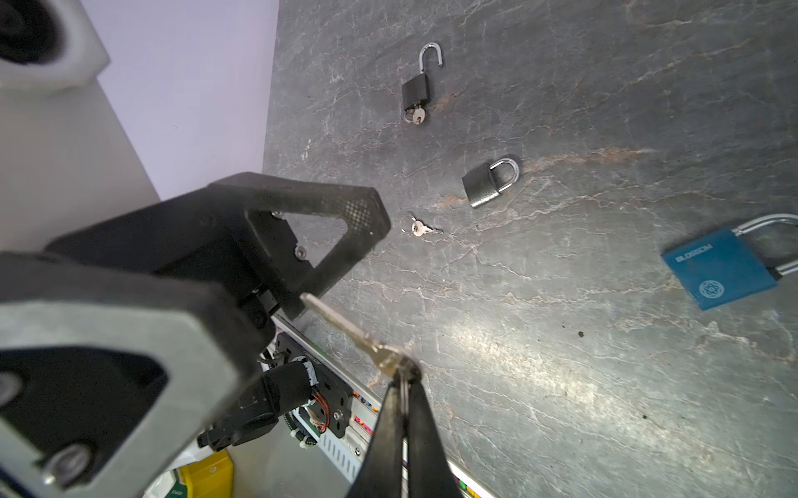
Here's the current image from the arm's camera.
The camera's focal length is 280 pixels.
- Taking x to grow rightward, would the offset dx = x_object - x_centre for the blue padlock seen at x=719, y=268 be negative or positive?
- positive
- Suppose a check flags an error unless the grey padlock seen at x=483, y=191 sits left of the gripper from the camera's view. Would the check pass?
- no
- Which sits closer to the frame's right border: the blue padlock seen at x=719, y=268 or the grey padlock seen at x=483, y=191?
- the blue padlock
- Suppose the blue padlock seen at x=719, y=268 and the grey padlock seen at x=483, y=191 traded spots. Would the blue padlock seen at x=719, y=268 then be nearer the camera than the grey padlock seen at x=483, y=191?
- no
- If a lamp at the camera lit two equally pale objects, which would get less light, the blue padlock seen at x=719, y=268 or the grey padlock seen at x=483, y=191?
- the grey padlock
